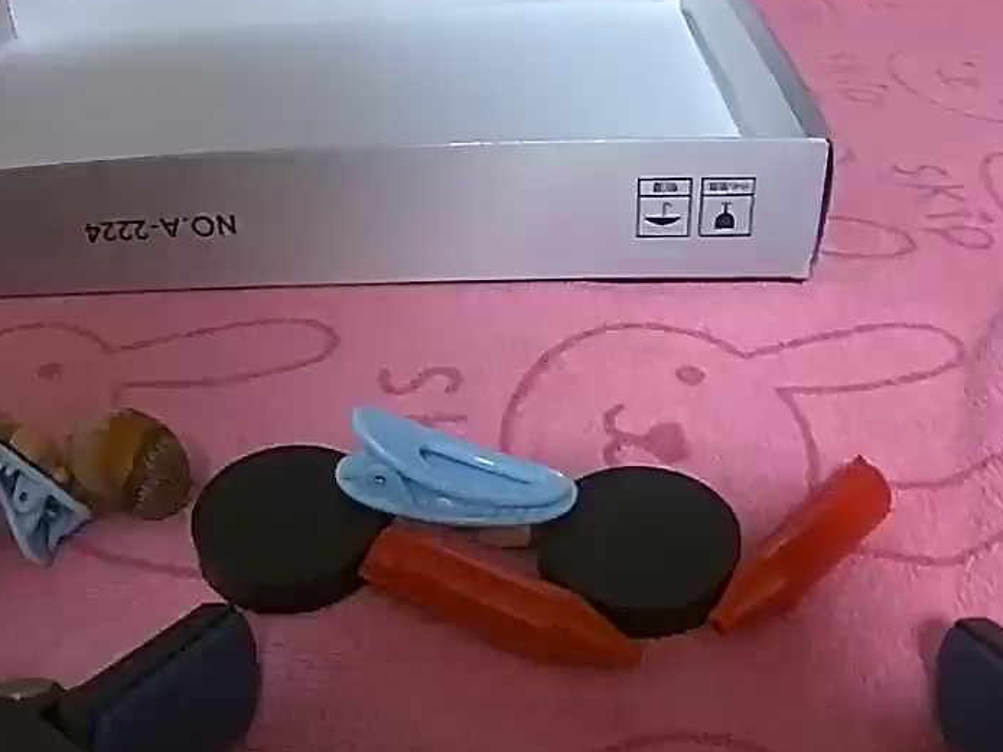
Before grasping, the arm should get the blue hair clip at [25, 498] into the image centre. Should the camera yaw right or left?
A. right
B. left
B. left
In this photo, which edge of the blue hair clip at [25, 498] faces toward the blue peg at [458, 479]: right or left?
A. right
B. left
A. right
